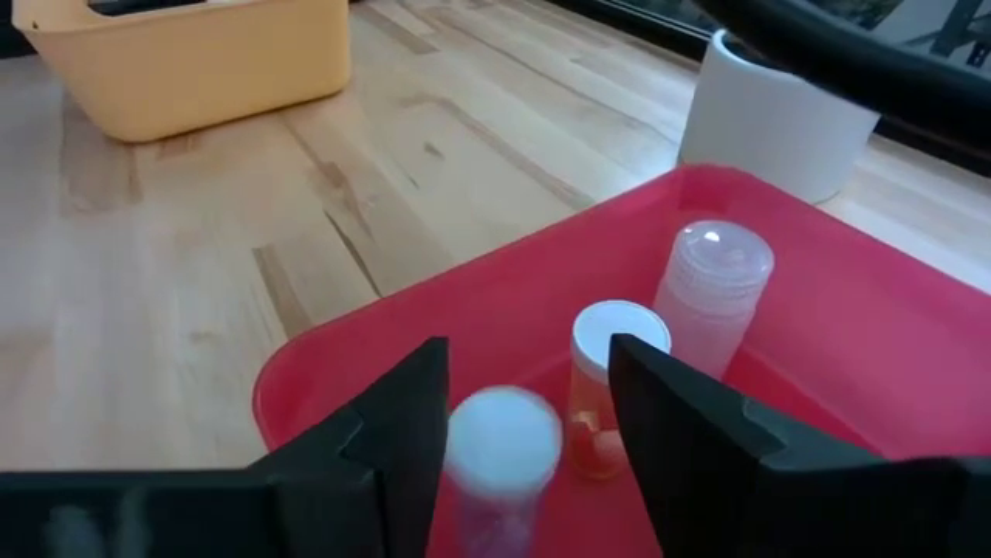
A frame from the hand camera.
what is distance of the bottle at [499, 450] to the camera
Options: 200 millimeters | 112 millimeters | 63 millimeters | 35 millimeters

112 millimeters

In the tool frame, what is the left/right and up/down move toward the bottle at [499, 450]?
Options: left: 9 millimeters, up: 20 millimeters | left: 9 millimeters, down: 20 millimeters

left: 9 millimeters, down: 20 millimeters

